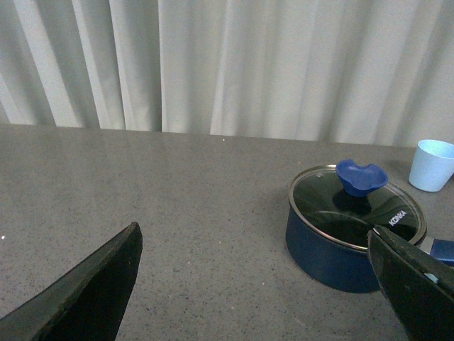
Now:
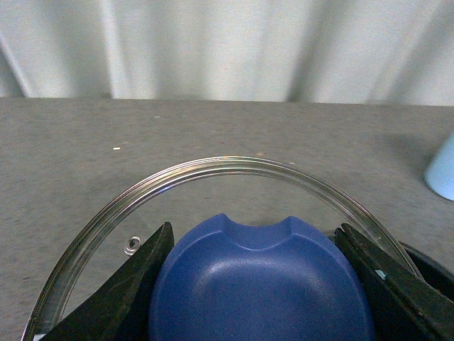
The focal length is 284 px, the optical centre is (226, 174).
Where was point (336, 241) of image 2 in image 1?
on the gripper
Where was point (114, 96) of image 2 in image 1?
[211, 133]
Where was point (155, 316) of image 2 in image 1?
on the gripper
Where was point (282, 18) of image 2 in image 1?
[312, 90]
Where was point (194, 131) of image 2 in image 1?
[258, 152]
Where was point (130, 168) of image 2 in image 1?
[223, 165]
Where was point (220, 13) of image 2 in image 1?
[277, 88]
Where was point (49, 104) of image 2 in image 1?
[173, 136]
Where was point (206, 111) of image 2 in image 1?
[265, 143]
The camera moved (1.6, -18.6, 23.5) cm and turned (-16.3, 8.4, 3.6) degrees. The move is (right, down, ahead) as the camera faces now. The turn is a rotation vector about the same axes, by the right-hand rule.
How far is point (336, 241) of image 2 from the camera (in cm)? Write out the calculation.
Same point in image 1: it moves with the camera, so can't triangulate
Estimated depth ≈ 9.5 cm
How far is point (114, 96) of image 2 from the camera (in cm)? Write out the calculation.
Same point in image 1: (211, 133)
Lens distortion: small
Corrected for the turn = (211, 133) rotated by (16.3, -8.4, -3.6) degrees = (160, 45)
Disparity in y = 45 − 96 = -51 px
Pixels from centre = 45 − 174 = -129 px
Depth = (focal length × move down − pixels from centre × move ahead) ÷ disparity = (284 × (-18.6) − (-129) × 23.5) ÷ (-51) = (-5282.4 − (-3031.5)) ÷ (-51) = -2250.9 ÷ (-51) = 44.1 cm
